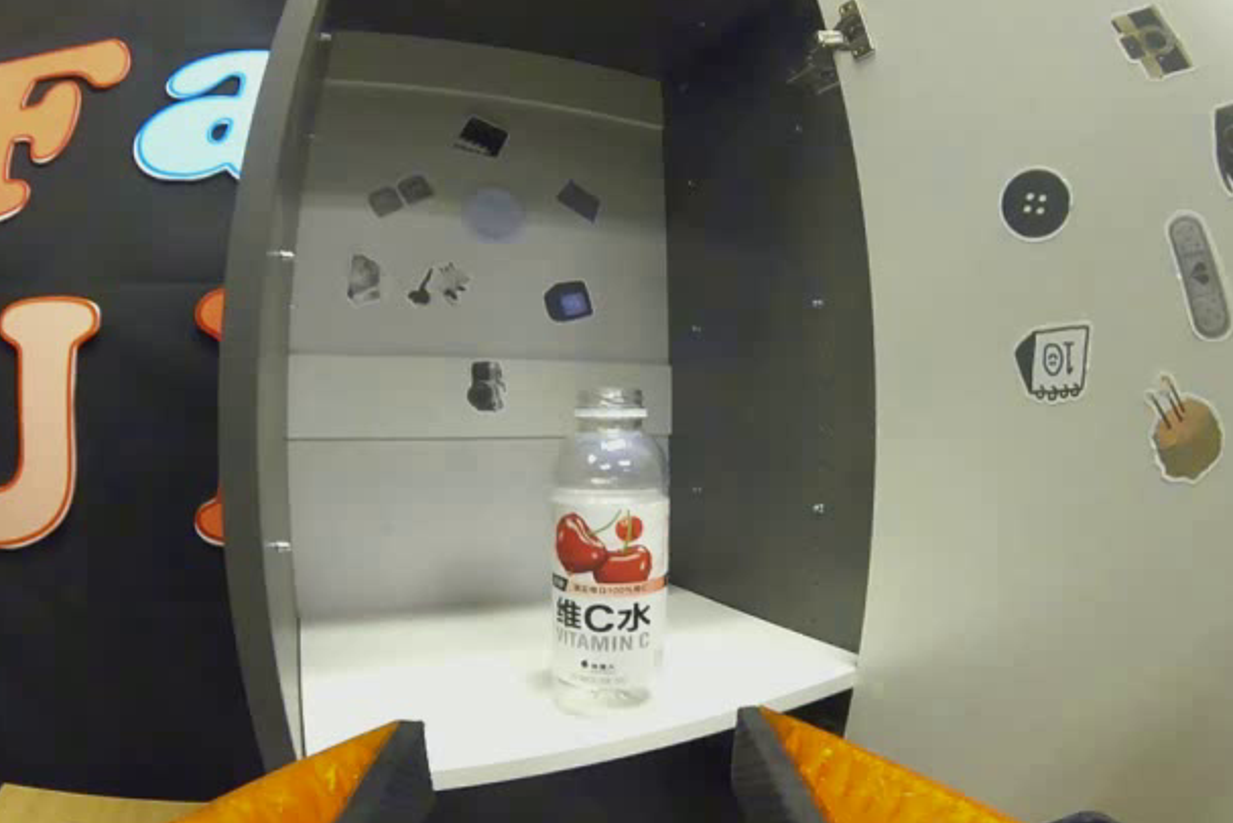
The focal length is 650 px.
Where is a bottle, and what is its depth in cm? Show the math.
Location: (606, 496)
Edge pixels: (551, 551), (667, 551)
Size in the image = 667 - 551 = 116 px
Real size ≈ 5.9 cm
Depth = focal length × real size / size in the image = 650 × 5.9 / 116 = 33.1 cm
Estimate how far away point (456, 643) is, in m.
0.455
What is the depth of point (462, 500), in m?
0.551
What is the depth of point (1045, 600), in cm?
25.8
